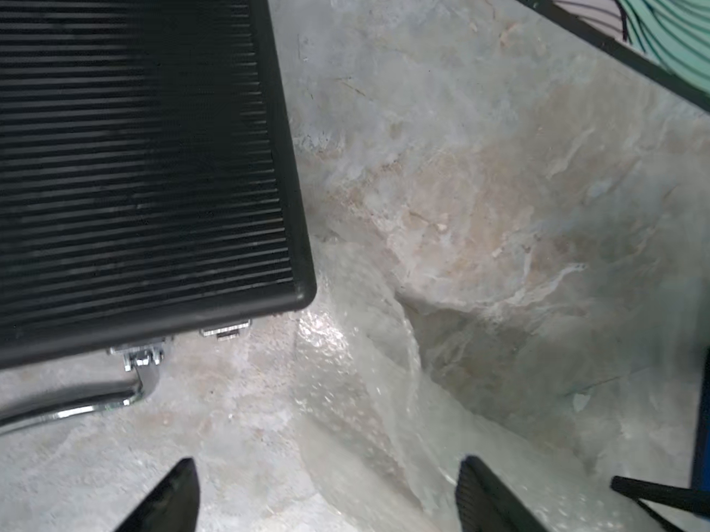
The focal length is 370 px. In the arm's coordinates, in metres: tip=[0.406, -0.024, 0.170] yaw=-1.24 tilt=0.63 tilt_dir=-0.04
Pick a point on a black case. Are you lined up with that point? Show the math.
Black case: at (58, 190)
Spot straight below the gripper: (268, 366)
Gap right in the image ~ -0.107 m
Gap up in the image ~ 0.091 m
Image right, in the arm's axes = (cos(yaw), sin(yaw)) = (cos(-1.24), sin(-1.24)) = (0.325, -0.946)
Image up, in the arm's axes = (-sin(yaw), cos(yaw)) = (0.946, 0.325)
Move = gap right * image right + gap up * image up = -0.107 * (0.325, -0.946) + 0.091 * (0.946, 0.325) = (0.051, 0.131) m
New position = tip + move = (0.406, -0.024) + (0.051, 0.131) = (0.457, 0.107) m
Length of the move = sqrt(0.051**2 + 0.131**2) = 0.141 m
Lined up (within 0.02 m)? 0.141 >= 0.02, so no
